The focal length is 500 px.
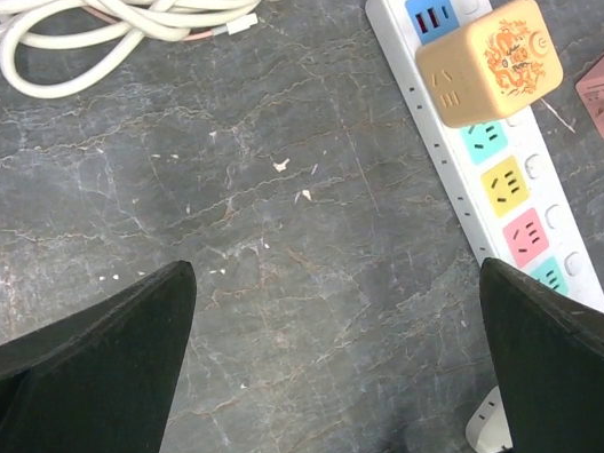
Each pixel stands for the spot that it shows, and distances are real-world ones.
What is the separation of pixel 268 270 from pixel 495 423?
21.2 centimetres

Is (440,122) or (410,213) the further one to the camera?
(410,213)

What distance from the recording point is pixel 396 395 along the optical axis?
1.166 ft

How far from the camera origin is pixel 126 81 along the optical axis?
288 millimetres

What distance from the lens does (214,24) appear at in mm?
282

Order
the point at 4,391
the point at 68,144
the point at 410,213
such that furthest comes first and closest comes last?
1. the point at 410,213
2. the point at 68,144
3. the point at 4,391

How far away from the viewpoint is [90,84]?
10.69 inches

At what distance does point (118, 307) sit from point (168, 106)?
21.0 cm

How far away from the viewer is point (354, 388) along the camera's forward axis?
1.130 ft

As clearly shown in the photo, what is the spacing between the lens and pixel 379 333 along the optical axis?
0.348 meters

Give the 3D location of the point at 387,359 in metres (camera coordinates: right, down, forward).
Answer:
(0.061, 0.095, 0.351)

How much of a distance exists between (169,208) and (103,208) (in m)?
0.036

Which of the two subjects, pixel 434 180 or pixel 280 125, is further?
pixel 434 180

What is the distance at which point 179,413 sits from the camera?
1.014ft

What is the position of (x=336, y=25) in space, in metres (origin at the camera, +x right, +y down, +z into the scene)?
(0.024, -0.134, 0.324)

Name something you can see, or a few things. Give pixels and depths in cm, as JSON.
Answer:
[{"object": "strip", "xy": [467, 164], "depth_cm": 32.6}]

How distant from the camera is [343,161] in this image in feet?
1.089

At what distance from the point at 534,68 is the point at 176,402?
11.35 inches
